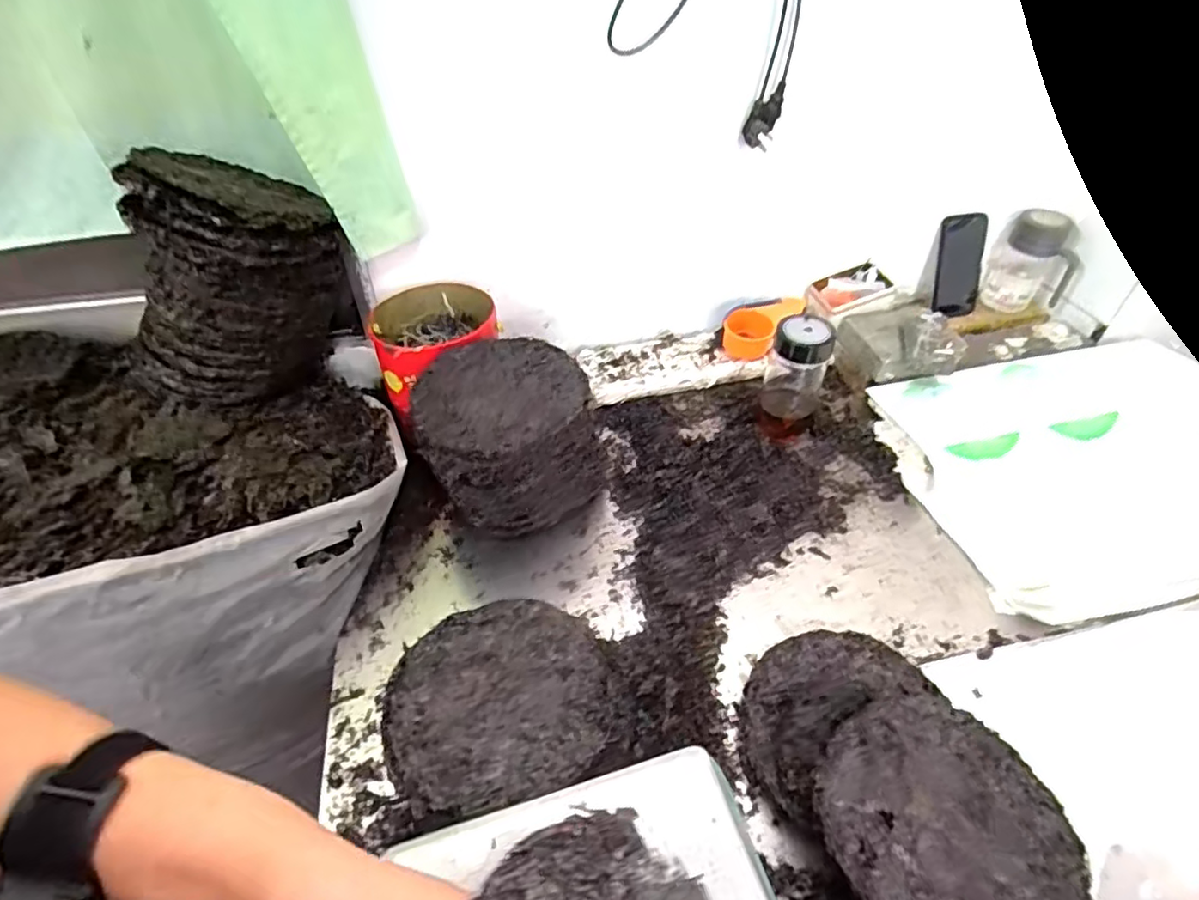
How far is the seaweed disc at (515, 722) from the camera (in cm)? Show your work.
Opposite edges: (381, 714), (623, 715)
Real span ≈ 22.9 cm
Span in pixels = √((623 - 381)² + (715 - 714)²) = 242 px
Focal length ≈ 620 px
Distance from the camera = focal length · real span / span in pixels = 620 · 22.9 / 242 = 58.7 cm
